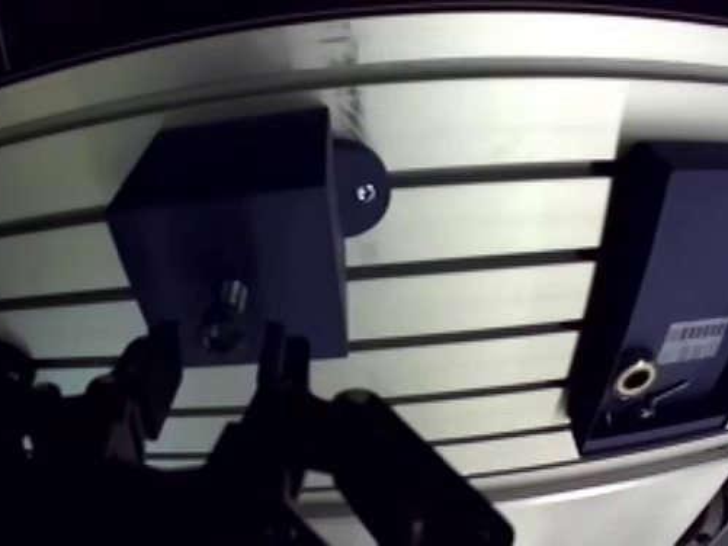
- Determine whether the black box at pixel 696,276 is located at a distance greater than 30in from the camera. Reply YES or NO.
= NO
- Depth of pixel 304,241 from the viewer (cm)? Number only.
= 17.9
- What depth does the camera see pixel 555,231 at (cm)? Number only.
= 26.6
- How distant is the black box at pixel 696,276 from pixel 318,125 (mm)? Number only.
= 230
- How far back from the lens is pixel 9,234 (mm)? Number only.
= 250
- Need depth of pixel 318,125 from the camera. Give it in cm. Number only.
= 20.6
